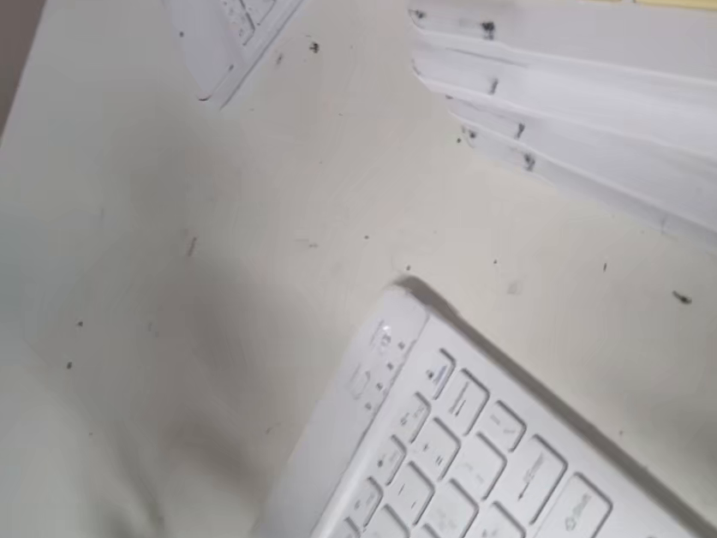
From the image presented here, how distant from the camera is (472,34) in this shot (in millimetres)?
166

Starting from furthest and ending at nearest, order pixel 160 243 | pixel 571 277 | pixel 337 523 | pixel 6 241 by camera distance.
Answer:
pixel 6 241 → pixel 160 243 → pixel 337 523 → pixel 571 277

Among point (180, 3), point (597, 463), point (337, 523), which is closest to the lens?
point (597, 463)

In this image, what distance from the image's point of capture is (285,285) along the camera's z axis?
10.60 inches

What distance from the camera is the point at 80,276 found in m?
0.40

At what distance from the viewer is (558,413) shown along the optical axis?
163 mm

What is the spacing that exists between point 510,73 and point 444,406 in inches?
3.91

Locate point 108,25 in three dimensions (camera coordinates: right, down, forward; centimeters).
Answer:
(-14.4, -13.8, 45.1)

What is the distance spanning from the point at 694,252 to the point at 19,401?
41.0 cm

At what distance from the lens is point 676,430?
0.446ft

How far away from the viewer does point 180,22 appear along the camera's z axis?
1.251ft

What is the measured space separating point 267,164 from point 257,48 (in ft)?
0.20

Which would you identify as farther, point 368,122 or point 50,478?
point 50,478

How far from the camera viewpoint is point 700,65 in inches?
4.62

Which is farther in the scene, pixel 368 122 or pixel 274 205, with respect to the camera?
pixel 274 205

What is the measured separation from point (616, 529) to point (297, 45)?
9.66 inches

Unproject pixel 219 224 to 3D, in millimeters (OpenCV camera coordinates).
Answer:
(-60, -18, 315)

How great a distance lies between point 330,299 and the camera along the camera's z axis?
247mm

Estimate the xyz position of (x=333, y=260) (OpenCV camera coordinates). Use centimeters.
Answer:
(-0.7, -0.2, 25.1)

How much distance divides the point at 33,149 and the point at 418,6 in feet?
1.26

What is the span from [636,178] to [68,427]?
337 millimetres

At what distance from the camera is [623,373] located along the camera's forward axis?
0.495 feet

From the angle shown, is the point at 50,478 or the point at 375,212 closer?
the point at 375,212
